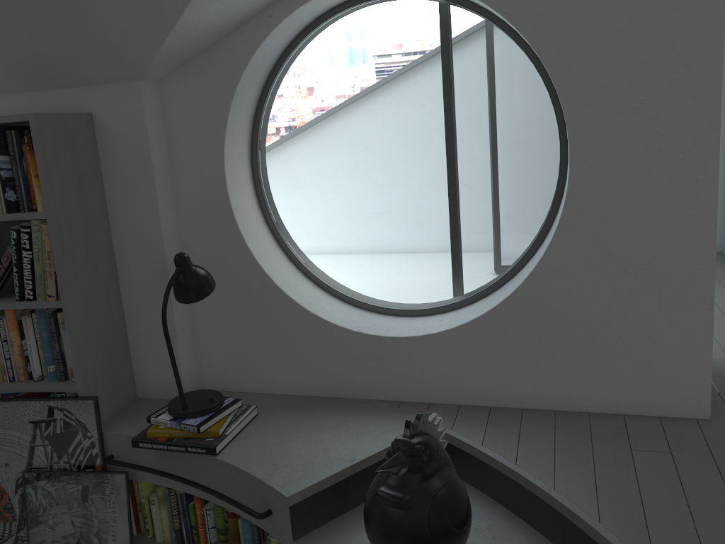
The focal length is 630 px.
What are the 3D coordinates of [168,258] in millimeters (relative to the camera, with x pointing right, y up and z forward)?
(-883, -23, 2863)

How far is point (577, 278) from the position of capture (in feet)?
8.07

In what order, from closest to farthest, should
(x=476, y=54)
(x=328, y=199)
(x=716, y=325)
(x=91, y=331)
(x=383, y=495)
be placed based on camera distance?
(x=383, y=495) < (x=91, y=331) < (x=716, y=325) < (x=328, y=199) < (x=476, y=54)

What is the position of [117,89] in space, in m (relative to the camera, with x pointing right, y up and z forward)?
(-1.07, 0.71, 2.73)

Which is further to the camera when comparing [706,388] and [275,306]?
[275,306]

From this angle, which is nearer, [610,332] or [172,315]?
[610,332]

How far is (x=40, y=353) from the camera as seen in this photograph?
278 centimetres

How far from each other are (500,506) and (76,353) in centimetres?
183

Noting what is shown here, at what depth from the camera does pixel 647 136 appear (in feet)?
7.48

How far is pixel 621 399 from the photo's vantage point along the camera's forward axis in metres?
2.51

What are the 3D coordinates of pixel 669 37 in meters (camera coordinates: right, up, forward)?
(1.07, 0.75, 2.19)

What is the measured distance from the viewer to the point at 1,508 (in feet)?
9.21

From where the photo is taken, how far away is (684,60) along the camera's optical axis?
2.19m

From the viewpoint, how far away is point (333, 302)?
300cm

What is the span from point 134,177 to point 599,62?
6.50 feet

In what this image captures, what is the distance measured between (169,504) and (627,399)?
1.97 metres

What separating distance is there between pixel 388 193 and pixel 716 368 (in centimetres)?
2038

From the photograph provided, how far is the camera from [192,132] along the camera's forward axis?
2.82m

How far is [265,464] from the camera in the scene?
235cm

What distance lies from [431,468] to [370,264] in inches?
827

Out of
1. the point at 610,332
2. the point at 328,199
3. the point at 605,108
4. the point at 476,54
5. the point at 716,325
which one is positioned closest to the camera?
the point at 605,108

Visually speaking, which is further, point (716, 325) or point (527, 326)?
point (716, 325)

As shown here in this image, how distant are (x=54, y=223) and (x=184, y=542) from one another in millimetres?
1450
